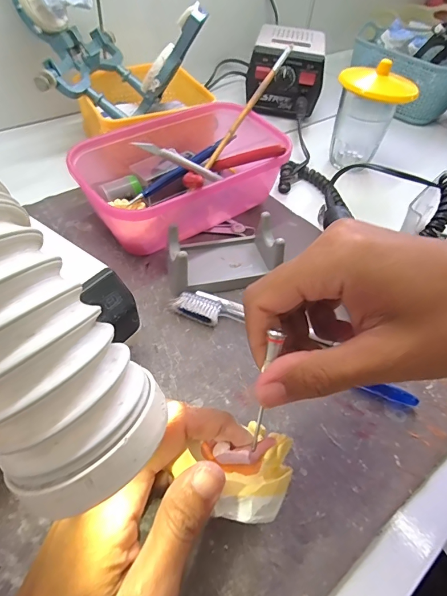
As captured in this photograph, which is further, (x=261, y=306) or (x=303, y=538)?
(x=303, y=538)

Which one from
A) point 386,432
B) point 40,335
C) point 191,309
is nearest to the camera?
point 40,335

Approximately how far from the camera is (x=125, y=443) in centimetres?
13.0

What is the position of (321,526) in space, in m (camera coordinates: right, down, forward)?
(0.056, 0.130, 0.219)

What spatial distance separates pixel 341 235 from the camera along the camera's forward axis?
0.158 m

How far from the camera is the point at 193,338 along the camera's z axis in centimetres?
29.7

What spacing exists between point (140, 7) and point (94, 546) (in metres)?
0.795

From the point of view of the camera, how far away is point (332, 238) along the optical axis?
0.159 meters

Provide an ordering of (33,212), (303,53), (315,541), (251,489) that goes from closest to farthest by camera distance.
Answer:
1. (251,489)
2. (315,541)
3. (33,212)
4. (303,53)

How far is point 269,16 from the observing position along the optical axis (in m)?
0.616

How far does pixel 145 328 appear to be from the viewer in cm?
29.5

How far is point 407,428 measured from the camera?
0.861 feet

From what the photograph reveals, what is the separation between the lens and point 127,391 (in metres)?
0.141

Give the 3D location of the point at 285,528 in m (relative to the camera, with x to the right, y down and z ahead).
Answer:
(0.035, 0.130, 0.217)

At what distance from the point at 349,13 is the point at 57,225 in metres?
1.008

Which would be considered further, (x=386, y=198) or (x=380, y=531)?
(x=386, y=198)

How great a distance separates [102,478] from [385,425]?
20.3 centimetres

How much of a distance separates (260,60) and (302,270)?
460mm

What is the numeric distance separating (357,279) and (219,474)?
0.330ft

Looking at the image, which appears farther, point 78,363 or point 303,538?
point 303,538

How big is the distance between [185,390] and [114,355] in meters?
0.132

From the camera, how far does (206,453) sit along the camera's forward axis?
185 millimetres

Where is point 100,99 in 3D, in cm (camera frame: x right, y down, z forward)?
(-13.0, -21.1, 40.9)
